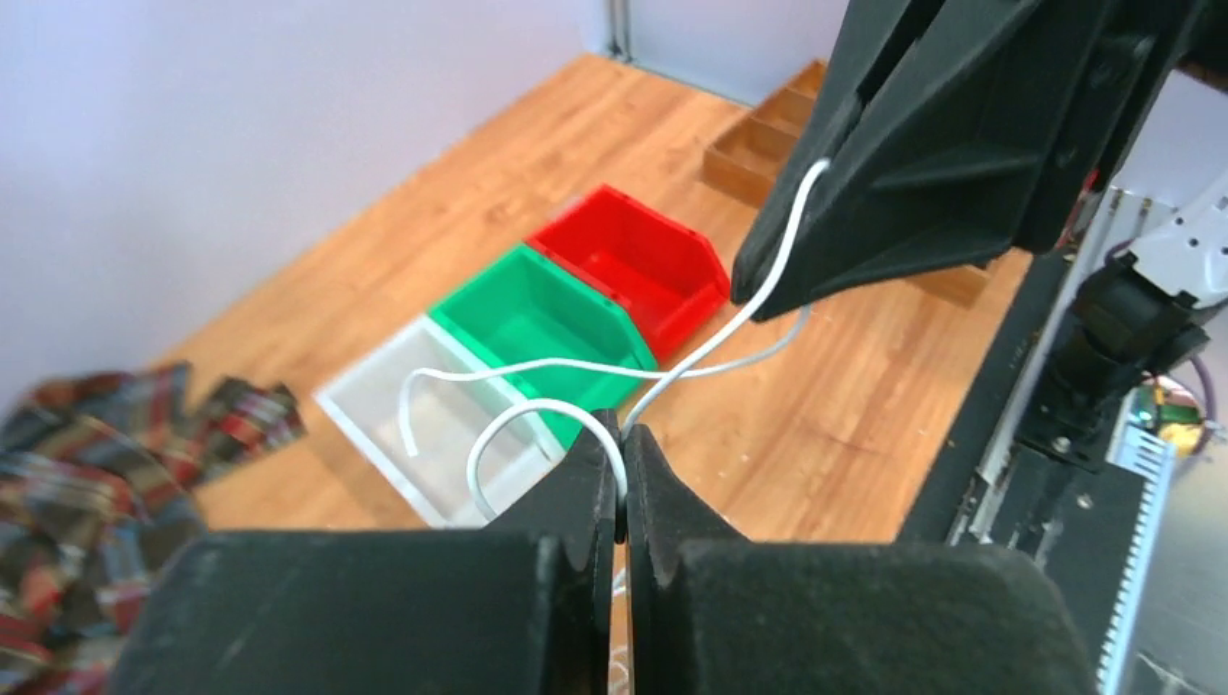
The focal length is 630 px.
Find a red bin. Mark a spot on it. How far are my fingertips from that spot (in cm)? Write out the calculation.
Where the fingertips would meet: pixel (622, 432), depth: about 14.9 cm
Red bin: pixel (642, 259), depth: about 68.7 cm
Forward = object depth - fingertip depth = 68.7 - 14.9 = 53.8 cm
Right of the fingertips: about 2.0 cm
Down from the fingertips: about -12.2 cm
Straight-line distance = sqrt(forward^2 + right^2 + down^2) = sqrt(53.8^2 + 2.0^2 + (-12.2)^2) = 55.2 cm
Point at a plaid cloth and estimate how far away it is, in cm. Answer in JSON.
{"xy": [109, 452], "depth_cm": 56.2}
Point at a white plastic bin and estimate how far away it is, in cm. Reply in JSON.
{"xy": [453, 409], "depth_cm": 60.1}
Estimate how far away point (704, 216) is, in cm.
75.0
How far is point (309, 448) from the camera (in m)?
0.59
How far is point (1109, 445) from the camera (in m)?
0.55
